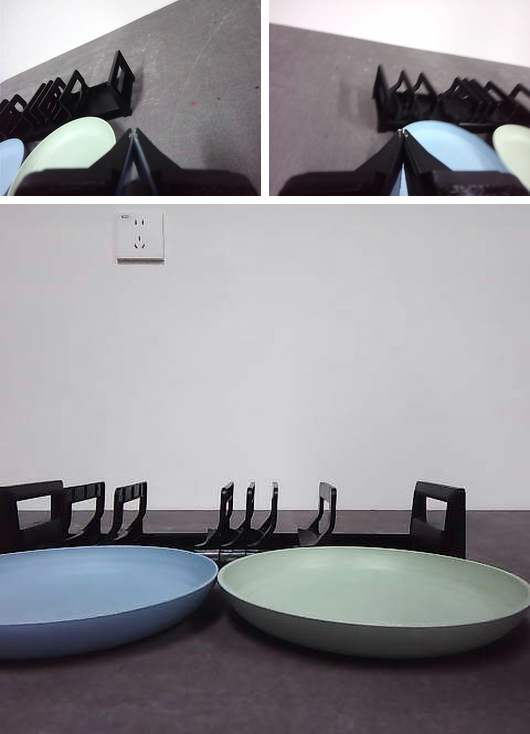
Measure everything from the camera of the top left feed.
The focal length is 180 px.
Estimate the distance between the camera and the green plate at [69, 151]. -> 30.8 cm
How far forward, along the gripper's axis, is the blue plate at [8, 159] from the tips of the jaws? -> 21.1 cm
How much left-right adjustment before the fingers are lined up with the blue plate at [8, 159]? -> left by 27.2 cm
If the end effector should aim straight at the green plate at [69, 151], what in-plane move is needed? -> left by 10.6 cm, down by 12.3 cm
